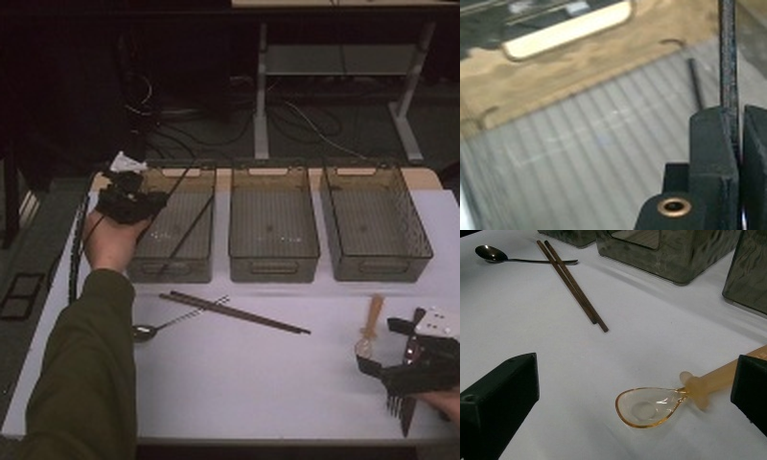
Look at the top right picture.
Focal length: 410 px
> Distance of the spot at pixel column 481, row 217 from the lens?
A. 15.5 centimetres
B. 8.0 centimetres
A.
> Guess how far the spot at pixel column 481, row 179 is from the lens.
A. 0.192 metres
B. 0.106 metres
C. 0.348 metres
A.
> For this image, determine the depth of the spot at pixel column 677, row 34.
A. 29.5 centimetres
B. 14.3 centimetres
A.
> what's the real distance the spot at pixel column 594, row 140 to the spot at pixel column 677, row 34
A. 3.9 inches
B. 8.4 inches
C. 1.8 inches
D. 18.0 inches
A.
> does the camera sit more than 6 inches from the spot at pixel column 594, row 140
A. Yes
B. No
A.
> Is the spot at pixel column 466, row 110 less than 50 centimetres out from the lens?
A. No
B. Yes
B.
